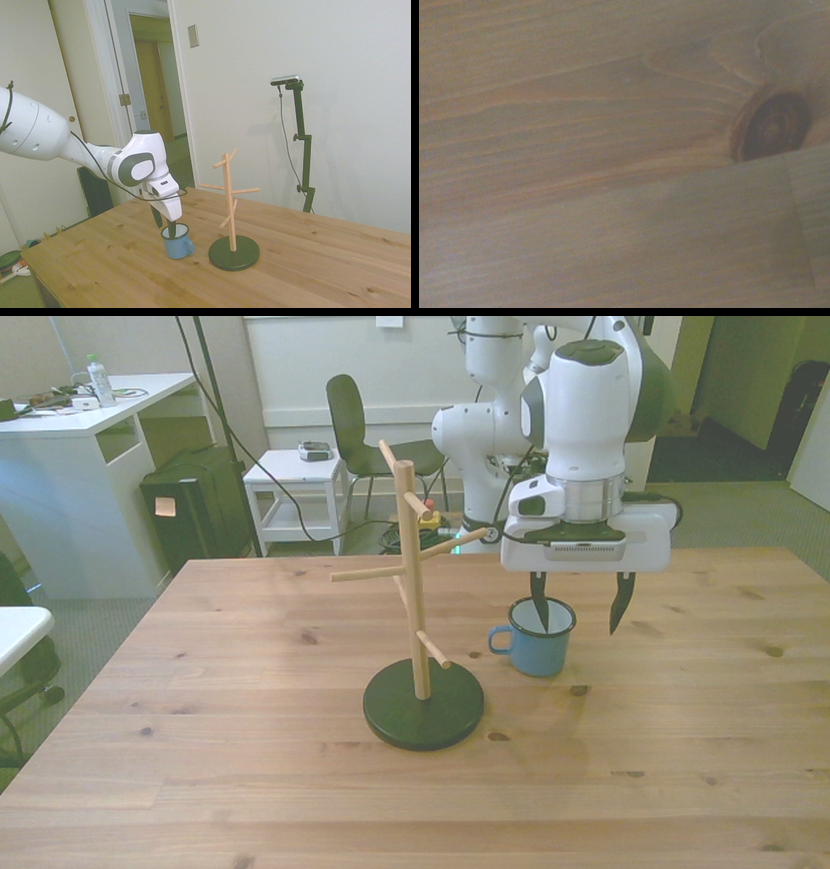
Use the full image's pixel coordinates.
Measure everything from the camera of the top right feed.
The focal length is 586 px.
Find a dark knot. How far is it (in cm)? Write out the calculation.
Pixel: (775, 125)
Edges: (745, 132), (810, 116)
Apparent size = sqrt((810 - 745)**2 + (132 - 116)**2) = 67 px
Real size ~ 2.3 cm
Distance = focal length * real size / apparent size = 586 * 2.3 / 67 = 20.1 cm
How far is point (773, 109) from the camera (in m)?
0.206
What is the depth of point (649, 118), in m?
0.209
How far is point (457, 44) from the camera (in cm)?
21.8
